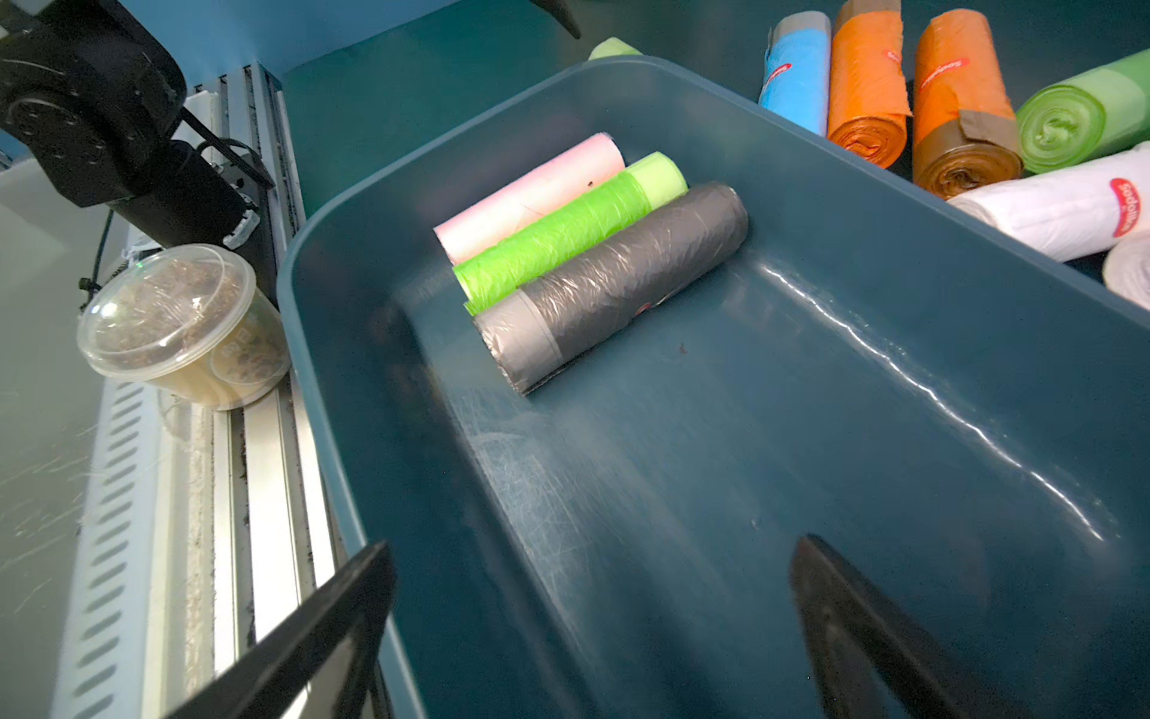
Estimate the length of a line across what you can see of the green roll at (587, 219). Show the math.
Actual span ≈ 14.7 cm
Opposite edges: (465, 291), (677, 168)
Apparent span = sqrt((677 - 465)^2 + (291 - 168)^2) = 245 px
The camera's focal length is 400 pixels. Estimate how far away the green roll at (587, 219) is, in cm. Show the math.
Distance = focal length * actual span / apparent span = 400 * 14.7 / 245 = 24.0 cm
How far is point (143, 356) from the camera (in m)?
0.19
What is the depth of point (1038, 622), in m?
0.15
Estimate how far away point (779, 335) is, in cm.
22.3
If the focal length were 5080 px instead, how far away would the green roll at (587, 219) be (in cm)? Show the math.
Distance = focal length * actual span / apparent span = 5080 * 14.7 / 245 = 304.8 cm
